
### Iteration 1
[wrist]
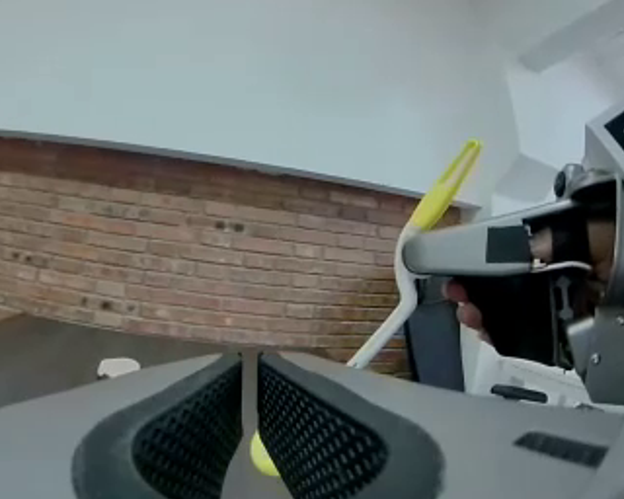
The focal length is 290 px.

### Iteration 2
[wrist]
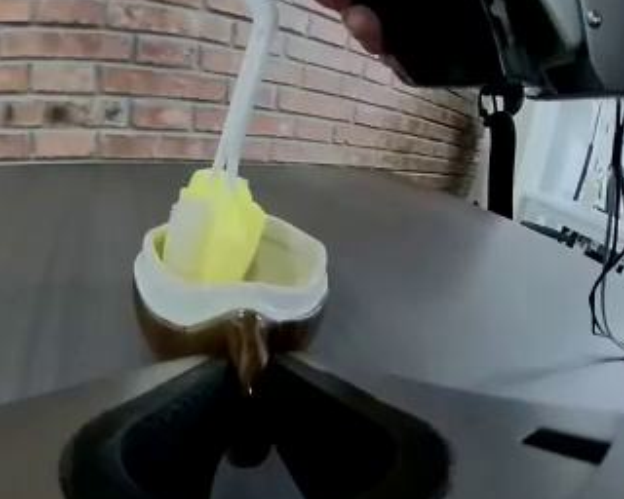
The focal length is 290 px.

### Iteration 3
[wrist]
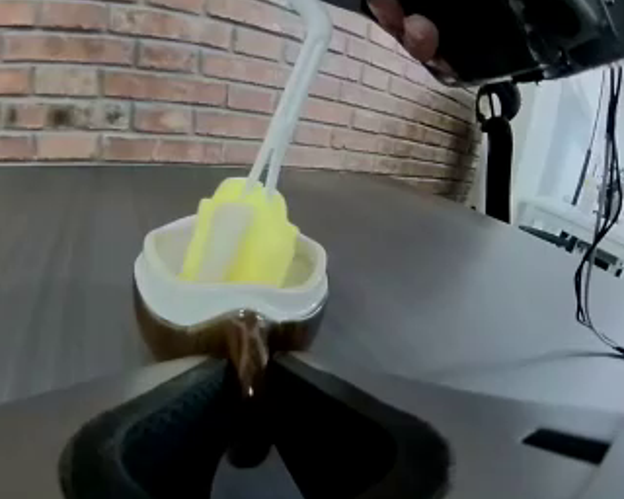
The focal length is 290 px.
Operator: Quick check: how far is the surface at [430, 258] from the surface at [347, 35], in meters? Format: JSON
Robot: {"estimate_m": 0.589}
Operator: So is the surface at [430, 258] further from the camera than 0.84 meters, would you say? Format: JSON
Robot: {"estimate": false}
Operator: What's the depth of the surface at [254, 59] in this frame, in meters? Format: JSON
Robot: {"estimate_m": 0.518}
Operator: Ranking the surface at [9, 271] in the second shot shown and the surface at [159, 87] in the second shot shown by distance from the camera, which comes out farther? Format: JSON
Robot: {"estimate": "surface at [159, 87] in the second shot shown"}
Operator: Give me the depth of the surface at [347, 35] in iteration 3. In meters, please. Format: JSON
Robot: {"estimate_m": 0.619}
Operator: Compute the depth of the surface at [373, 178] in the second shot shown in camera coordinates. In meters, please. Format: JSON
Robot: {"estimate_m": 0.717}
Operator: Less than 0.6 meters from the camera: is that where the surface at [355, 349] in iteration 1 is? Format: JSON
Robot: {"estimate": false}
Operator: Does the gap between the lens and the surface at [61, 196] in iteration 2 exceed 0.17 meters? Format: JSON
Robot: {"estimate": true}
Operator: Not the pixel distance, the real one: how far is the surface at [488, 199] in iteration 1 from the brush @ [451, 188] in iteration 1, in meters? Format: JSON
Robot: {"estimate_m": 1.338}
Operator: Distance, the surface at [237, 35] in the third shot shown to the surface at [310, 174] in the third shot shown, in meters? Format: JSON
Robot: {"estimate_m": 0.342}
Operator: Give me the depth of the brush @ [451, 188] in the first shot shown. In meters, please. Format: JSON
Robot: {"estimate_m": 0.200}
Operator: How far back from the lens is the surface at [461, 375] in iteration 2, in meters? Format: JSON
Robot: {"estimate_m": 0.191}
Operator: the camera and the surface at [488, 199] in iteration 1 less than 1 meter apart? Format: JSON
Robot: {"estimate": false}
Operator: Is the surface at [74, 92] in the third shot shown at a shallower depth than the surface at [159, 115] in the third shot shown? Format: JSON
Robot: {"estimate": true}
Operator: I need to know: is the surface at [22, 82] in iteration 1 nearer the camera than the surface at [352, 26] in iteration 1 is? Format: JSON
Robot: {"estimate": true}
